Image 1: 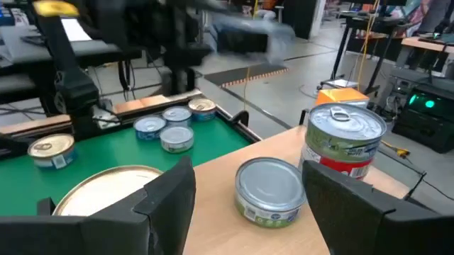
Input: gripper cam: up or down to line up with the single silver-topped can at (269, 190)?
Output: down
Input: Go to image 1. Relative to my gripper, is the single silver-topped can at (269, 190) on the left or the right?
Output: right
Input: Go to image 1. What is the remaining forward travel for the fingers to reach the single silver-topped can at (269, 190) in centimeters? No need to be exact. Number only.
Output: 12
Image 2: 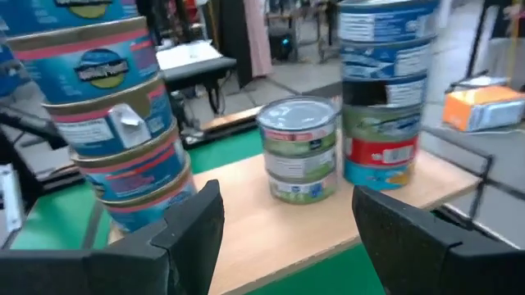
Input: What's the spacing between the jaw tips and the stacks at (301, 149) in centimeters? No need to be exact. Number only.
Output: 15
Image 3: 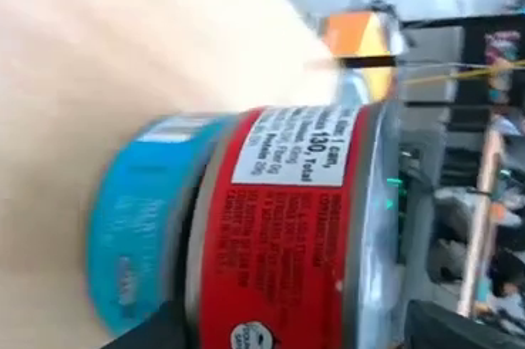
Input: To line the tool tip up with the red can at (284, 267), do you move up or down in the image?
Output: up
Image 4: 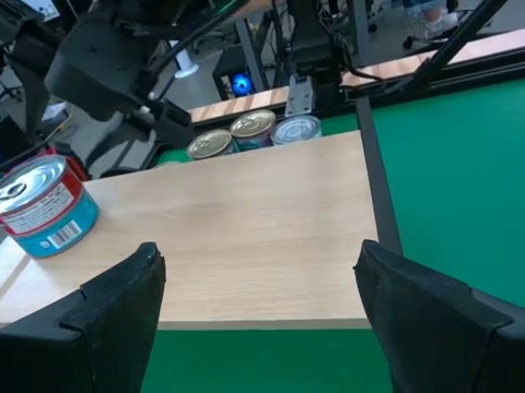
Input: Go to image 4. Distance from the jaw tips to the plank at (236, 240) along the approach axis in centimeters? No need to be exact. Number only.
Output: 15
